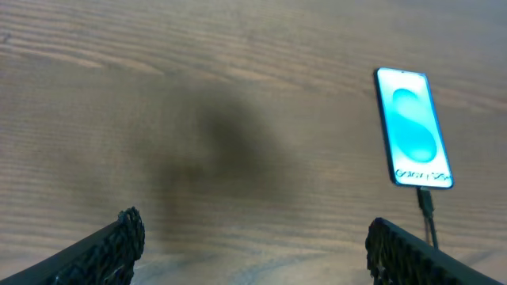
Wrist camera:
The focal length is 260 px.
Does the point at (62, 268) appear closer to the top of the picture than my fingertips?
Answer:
No.
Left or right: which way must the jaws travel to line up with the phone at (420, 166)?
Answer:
Right!
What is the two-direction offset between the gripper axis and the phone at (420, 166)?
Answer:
Go 0.187 metres to the right and 0.079 metres down.
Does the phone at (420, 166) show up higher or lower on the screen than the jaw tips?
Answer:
In the photo, the phone at (420, 166) appears higher than the jaw tips.
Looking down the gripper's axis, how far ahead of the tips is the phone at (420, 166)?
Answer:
Close to 0.178 metres.
